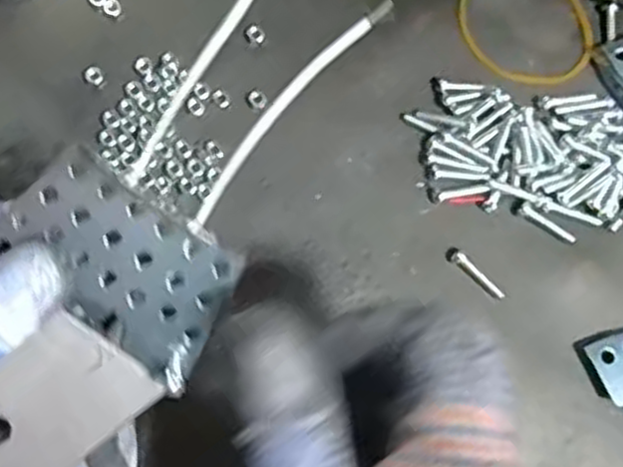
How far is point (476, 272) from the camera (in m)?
0.285
